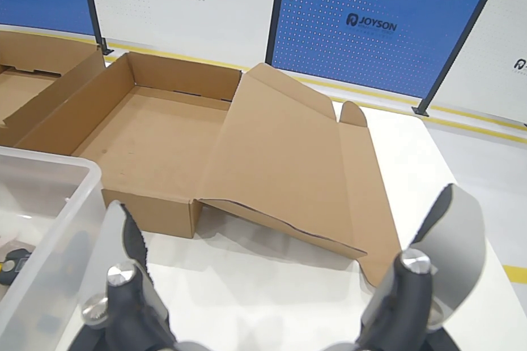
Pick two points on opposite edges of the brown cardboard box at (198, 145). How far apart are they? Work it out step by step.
True size ≈ 48.2 cm
Edges: (54, 111), (384, 190)
Size in the image = √((384 - 54)² + (190 - 111)²) = 339 px
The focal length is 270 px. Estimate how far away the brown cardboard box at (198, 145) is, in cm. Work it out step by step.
Distance = focal length × true size / size in the image = 270 × 48.2 / 339 = 38.4 cm
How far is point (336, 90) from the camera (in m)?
2.425
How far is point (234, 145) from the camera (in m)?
0.344
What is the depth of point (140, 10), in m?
2.159
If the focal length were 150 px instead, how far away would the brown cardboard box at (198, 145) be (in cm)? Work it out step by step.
Distance = focal length × true size / size in the image = 150 × 48.2 / 339 = 21.3 cm
